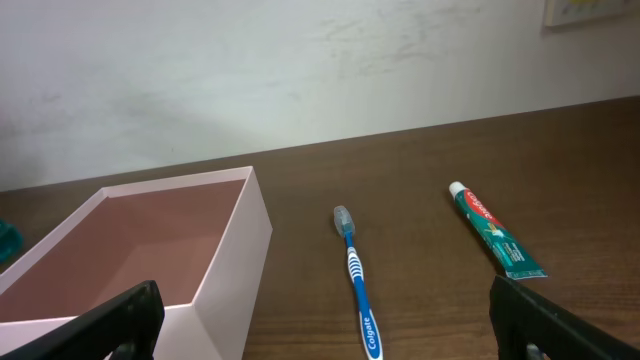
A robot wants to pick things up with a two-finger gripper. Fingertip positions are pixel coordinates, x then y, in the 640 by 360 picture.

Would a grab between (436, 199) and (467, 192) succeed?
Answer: No

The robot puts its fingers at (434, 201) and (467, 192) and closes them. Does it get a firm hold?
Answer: No

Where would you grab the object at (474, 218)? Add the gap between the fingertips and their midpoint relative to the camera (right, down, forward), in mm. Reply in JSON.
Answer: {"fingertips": [[459, 248], [501, 210]], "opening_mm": 81, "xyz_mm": [173, 52, 338]}

